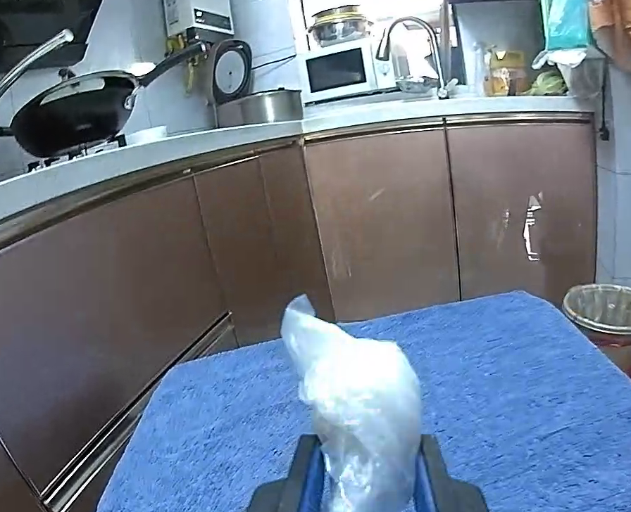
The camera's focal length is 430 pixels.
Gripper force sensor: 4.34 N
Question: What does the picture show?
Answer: A gripper holds a translucent plastic bag over a blue textured surface in a kitchen with brown cabinets and a pale countertop.

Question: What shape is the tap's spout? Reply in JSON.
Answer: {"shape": "curved arch"}

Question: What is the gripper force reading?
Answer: The gripper force reading is 4.34 N.

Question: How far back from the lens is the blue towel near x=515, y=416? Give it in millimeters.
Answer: 369 mm

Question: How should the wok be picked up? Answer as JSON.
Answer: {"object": "wok", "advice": "Grip it firmly by the long handle, keep it level, and treat it as possibly hot."}

